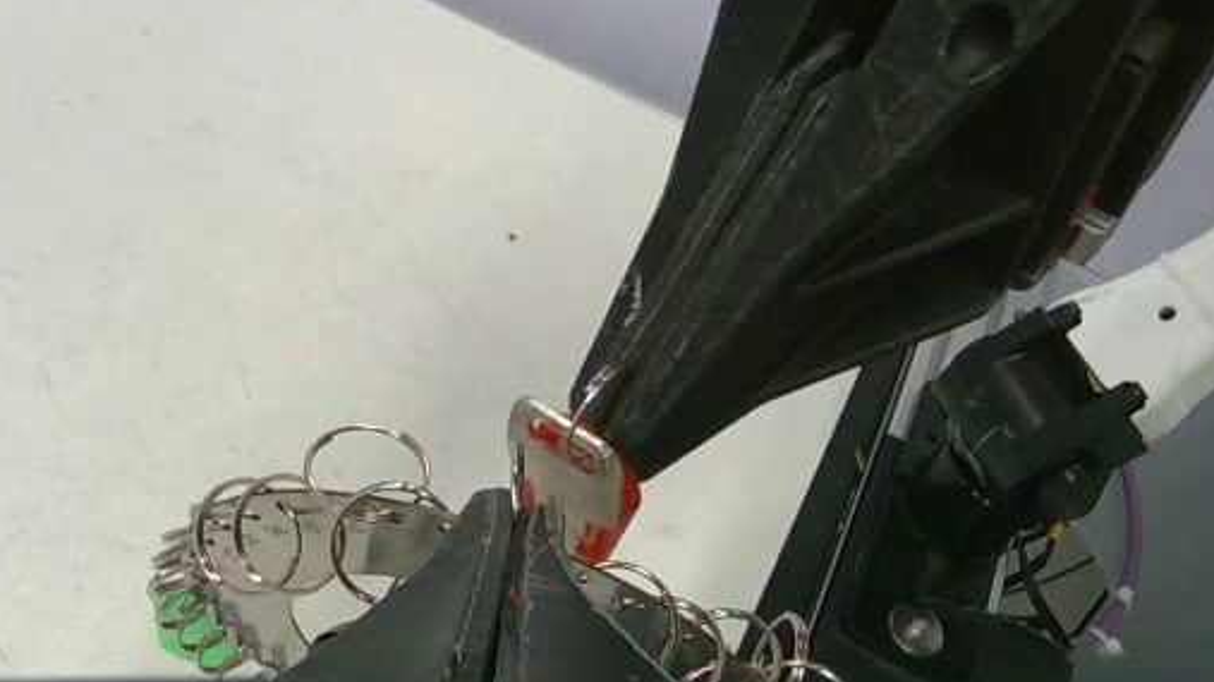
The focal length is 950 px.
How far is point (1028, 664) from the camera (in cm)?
49.4
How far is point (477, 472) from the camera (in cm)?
50.3
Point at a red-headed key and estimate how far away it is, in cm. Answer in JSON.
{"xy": [580, 477], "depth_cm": 15.6}
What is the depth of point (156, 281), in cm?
53.8
